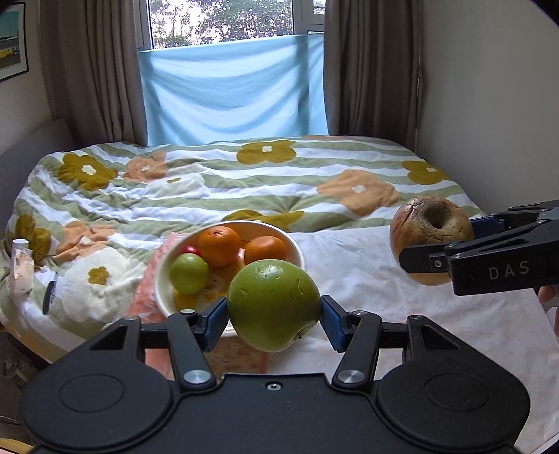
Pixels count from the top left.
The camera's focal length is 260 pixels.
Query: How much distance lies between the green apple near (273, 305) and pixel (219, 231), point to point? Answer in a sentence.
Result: The real-world distance between the green apple near (273, 305) and pixel (219, 231) is approximately 25.0 cm.
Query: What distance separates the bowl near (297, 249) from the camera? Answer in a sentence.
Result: The camera sees the bowl near (297, 249) at a depth of 34.8 cm.
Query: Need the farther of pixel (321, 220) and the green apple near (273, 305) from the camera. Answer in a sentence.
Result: Between pixel (321, 220) and the green apple near (273, 305), the one lying at greater depth is pixel (321, 220).
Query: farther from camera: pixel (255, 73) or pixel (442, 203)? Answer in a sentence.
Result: Ranking pixel (255, 73) and pixel (442, 203) by depth, the farther comes out as pixel (255, 73).
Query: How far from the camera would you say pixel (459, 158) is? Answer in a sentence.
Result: In this image, the depth of pixel (459, 158) is roughly 96.4 cm.
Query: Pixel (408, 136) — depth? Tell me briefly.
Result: The camera sees pixel (408, 136) at a depth of 131.3 cm.
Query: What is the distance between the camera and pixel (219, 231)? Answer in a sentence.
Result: By my estimate, pixel (219, 231) is 35.6 cm from the camera.
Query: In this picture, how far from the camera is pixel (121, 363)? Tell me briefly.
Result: Pixel (121, 363) sits 6.0 cm from the camera.
